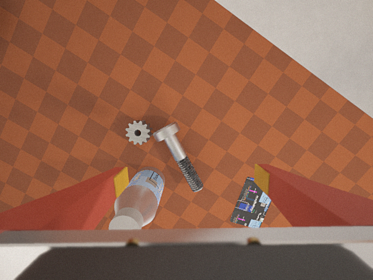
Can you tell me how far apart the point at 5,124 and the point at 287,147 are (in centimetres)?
43.5

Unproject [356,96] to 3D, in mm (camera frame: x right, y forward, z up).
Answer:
(1222, 1122, 317)

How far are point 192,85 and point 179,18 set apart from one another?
0.09 m

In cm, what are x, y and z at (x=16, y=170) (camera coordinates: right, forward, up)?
(-27.5, 25.3, -4.9)

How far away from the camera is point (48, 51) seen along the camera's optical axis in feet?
0.72

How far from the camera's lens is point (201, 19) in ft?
0.69

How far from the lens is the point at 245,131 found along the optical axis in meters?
0.24

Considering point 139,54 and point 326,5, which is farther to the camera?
point 326,5

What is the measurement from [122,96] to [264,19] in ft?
4.10

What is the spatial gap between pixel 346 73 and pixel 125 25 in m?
1.53

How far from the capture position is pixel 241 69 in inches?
8.70

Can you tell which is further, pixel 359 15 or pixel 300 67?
pixel 359 15

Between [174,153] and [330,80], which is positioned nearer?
[174,153]

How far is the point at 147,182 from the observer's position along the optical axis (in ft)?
0.65

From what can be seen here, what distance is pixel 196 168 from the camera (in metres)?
0.25

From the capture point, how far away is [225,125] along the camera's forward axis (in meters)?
0.24

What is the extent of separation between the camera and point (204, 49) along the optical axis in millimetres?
216

